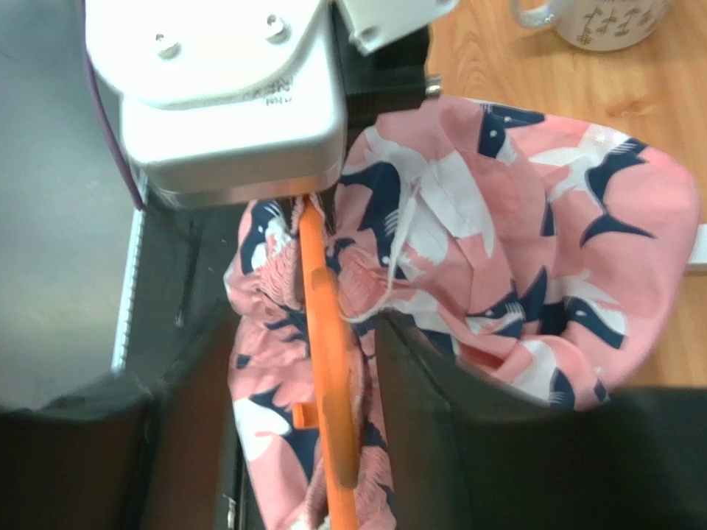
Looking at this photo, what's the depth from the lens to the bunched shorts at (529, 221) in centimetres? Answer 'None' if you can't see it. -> Around 33.3 centimeters.
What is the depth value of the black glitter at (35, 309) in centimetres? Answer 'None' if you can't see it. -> None
